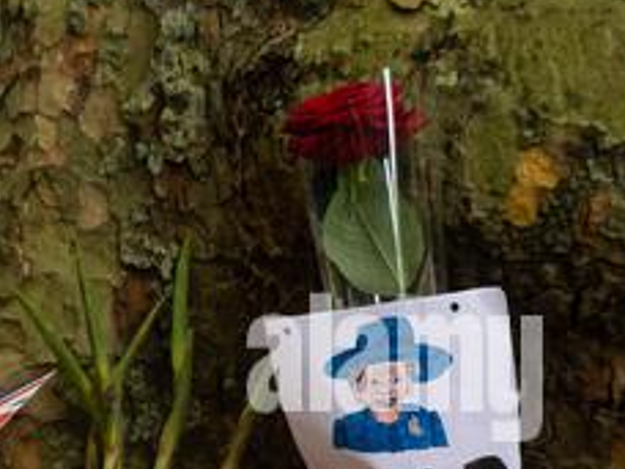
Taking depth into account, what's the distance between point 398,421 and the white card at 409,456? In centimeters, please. Best guess: 3 cm.
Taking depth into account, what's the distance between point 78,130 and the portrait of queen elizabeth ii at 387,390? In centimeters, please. Best guess: 40 cm.
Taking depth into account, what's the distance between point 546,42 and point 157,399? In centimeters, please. Best guess: 46 cm.
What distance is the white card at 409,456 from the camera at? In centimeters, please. Its depth is about 162 cm.
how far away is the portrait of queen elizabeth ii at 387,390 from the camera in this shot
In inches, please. 64 in from the camera.
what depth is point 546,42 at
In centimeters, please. 167 cm.
